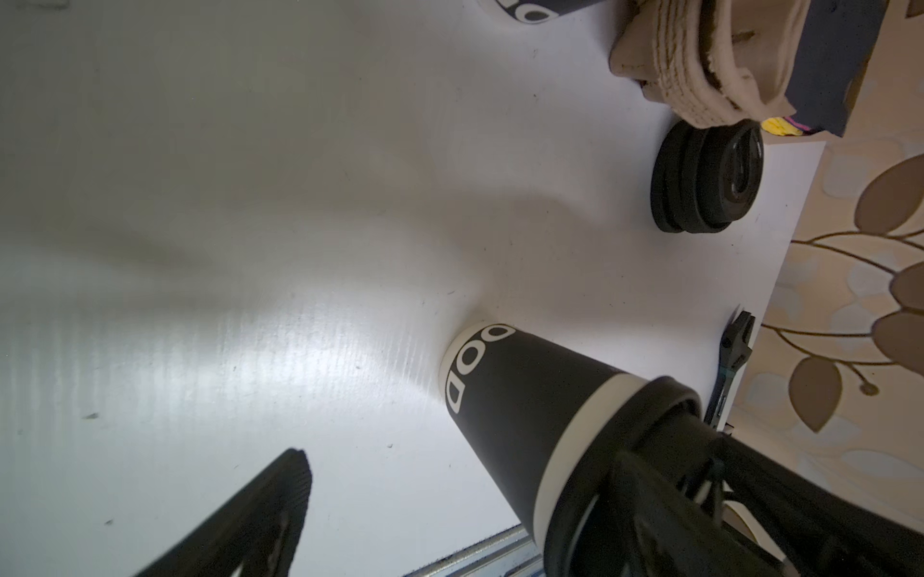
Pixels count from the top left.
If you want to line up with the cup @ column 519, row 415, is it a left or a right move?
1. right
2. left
1. right

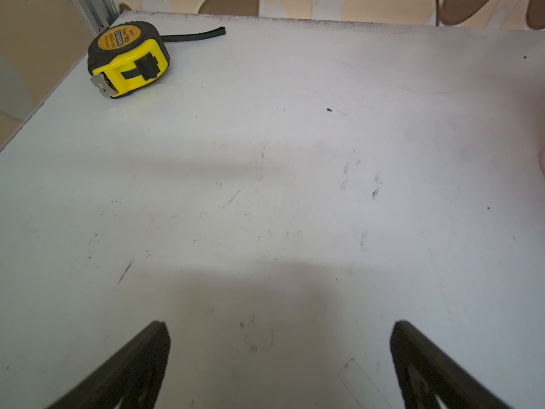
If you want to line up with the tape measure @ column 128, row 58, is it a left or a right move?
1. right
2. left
2. left

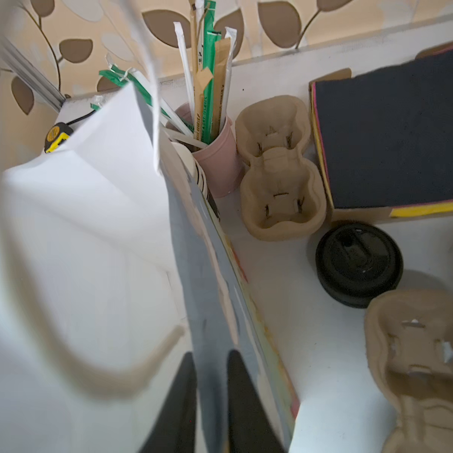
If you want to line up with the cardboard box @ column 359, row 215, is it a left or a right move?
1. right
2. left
1. right

